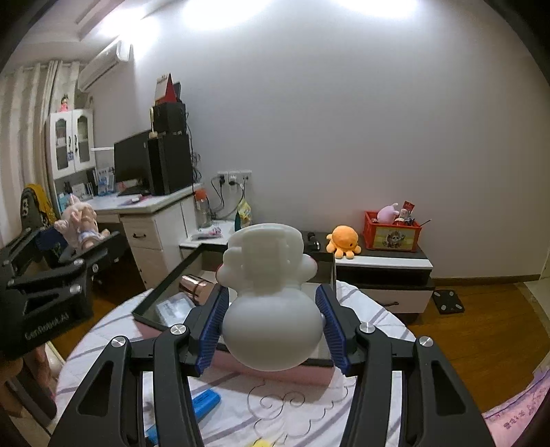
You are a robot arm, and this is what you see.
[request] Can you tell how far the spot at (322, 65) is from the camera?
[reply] 0.91 m.
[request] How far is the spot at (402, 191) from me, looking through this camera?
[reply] 1.10 m.
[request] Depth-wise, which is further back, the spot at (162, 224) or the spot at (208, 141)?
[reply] The spot at (208, 141).
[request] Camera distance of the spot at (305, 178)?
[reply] 1.22 m.
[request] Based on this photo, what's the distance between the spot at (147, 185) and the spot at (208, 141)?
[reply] 0.58 m.
